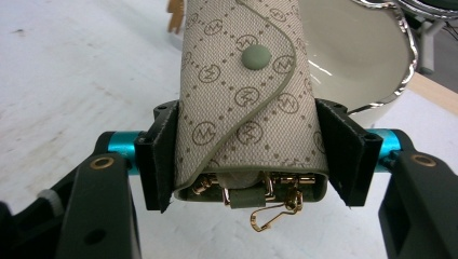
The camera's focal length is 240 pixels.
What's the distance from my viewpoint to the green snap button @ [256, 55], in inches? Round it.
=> 4 inches
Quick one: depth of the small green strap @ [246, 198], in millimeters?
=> 85 millimeters
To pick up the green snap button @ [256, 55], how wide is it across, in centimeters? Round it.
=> 1 centimeter
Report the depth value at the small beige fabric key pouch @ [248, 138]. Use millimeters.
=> 83 millimeters
